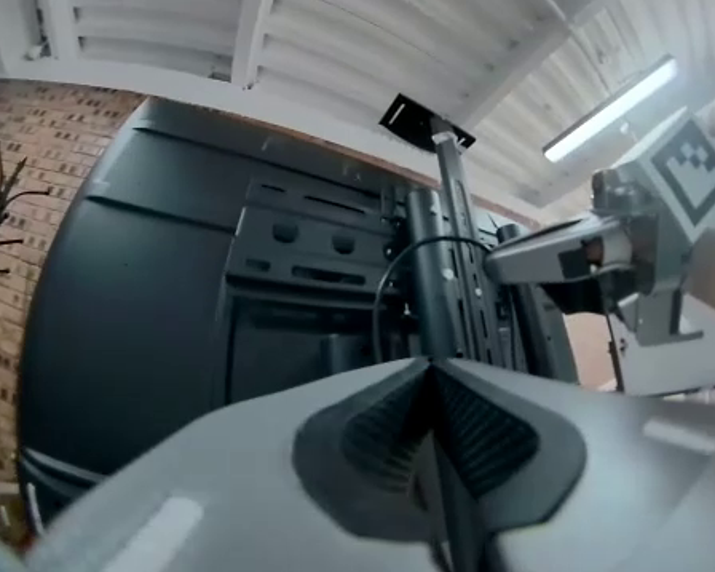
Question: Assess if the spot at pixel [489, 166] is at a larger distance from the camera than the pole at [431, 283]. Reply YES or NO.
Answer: YES

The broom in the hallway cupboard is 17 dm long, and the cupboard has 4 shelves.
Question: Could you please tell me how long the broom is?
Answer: 17 dm

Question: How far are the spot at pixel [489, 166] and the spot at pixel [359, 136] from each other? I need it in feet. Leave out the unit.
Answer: 4.5

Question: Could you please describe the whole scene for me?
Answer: A large dark panel with a metal bracket on its back stands in front of a brick wall, with upright posts and a black cable beside it. A grey mechanical part with a black-and-white patterned marker is on the right, and a pale grey and black part of the gripper fills the bottom. Above is a white ribbed ceiling with a bright strip light.

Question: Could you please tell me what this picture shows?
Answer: It shows a wide-angle view from a gripper facing the back of a large dark screen-like panel on a stand, in a room with a brick wall and a white ceiling.

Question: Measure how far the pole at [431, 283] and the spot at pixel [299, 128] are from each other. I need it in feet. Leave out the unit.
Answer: 4.6

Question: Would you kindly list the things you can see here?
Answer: There is a large dark panel, a mounting bracket, upright posts, a black cable, a grey mechanical arm, a black-and-white square marker, a ceiling light, a brick wall and a white ceiling.

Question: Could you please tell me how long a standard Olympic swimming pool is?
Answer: A standard Olympic swimming pool is 50 metres long.

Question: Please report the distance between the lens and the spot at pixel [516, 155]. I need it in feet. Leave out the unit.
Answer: 5.7

